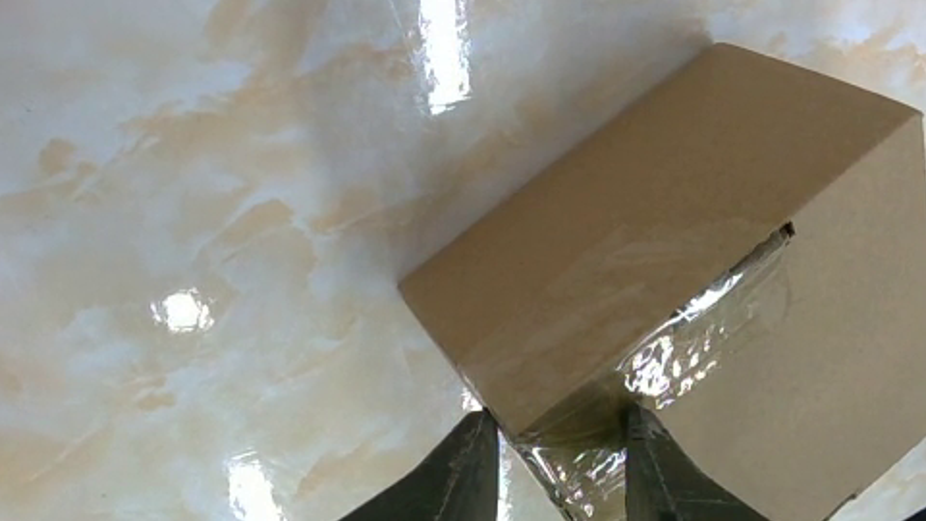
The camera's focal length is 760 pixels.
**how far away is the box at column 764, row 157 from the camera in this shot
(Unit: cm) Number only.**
15.1

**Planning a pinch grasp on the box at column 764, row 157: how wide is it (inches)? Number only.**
3.9

